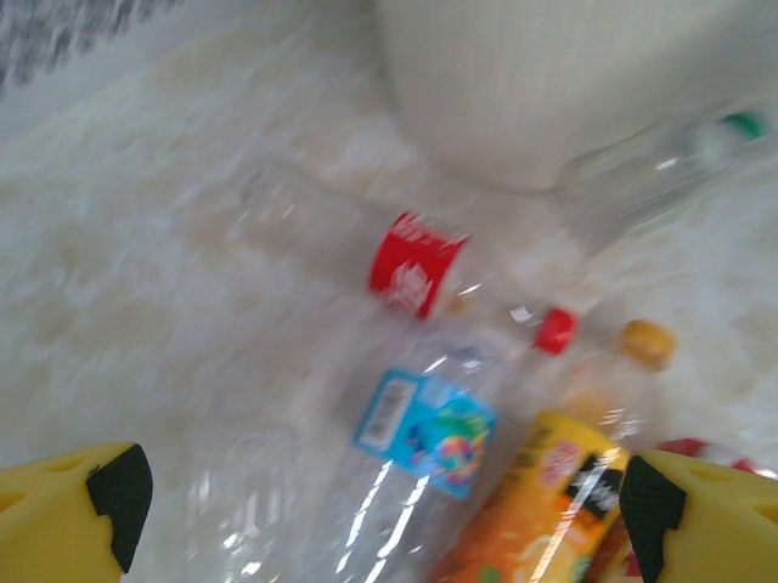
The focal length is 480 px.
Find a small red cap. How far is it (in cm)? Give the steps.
Pixel: (557, 328)
Edge pixels: (547, 352), (566, 311)
Size in pixels = sqrt((566 - 547)^2 + (352 - 311)^2) = 45 px
Real size ≈ 2.7 cm
Depth = focal length * real size / size in pixels = 480 * 2.7 / 45 = 28.8 cm
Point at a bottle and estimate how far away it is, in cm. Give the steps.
Pixel: (426, 267)
Edge pixels: (386, 304), (425, 215)
Size in pixels = sqrt((425 - 386)^2 + (304 - 215)^2) = 97 px
Real size ≈ 6.2 cm
Depth = focal length * real size / size in pixels = 480 * 6.2 / 97 = 30.7 cm
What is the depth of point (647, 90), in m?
0.282
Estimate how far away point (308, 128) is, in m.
0.412
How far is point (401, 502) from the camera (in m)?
0.294
